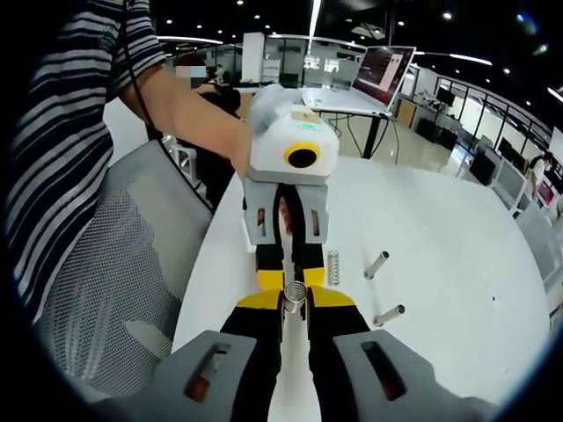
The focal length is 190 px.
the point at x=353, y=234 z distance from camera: 31.1 centimeters
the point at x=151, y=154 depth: 21.1 centimeters
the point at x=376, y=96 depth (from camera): 48.6 centimeters
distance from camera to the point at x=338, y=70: 372.0 centimeters
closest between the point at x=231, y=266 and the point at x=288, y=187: the point at x=288, y=187
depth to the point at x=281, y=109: 13.3 centimeters
